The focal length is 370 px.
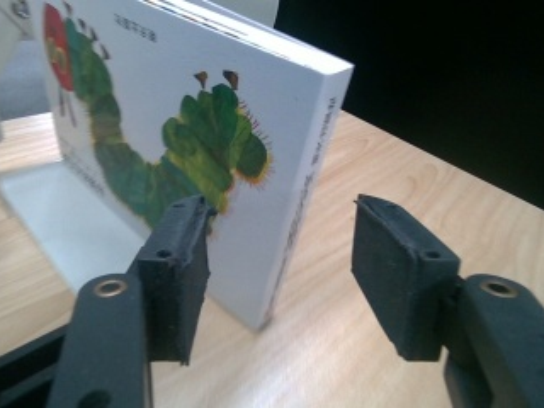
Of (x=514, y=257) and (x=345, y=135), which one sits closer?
(x=514, y=257)

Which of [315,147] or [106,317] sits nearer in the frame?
[106,317]

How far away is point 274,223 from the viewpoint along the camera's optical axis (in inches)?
5.61

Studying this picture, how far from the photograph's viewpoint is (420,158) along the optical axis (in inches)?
14.64

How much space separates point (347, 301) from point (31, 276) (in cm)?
16.8

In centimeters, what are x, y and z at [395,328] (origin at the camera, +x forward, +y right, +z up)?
(8.3, 2.7, -2.7)

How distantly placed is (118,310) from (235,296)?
121 mm

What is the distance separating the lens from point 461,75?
645 mm

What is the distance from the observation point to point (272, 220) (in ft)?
0.466

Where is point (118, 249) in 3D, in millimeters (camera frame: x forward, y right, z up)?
(199, -86, -25)

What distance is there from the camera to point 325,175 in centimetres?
31.4

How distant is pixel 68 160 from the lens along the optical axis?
23.6cm

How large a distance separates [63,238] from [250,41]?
15.2 centimetres

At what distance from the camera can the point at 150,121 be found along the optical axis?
163 mm

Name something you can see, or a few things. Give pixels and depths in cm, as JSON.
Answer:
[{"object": "caterpillar book", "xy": [223, 160], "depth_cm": 14.5}]

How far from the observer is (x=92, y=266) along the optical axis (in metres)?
0.186

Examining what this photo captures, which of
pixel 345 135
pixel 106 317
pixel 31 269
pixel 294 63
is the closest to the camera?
pixel 106 317

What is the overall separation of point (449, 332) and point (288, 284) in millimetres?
139
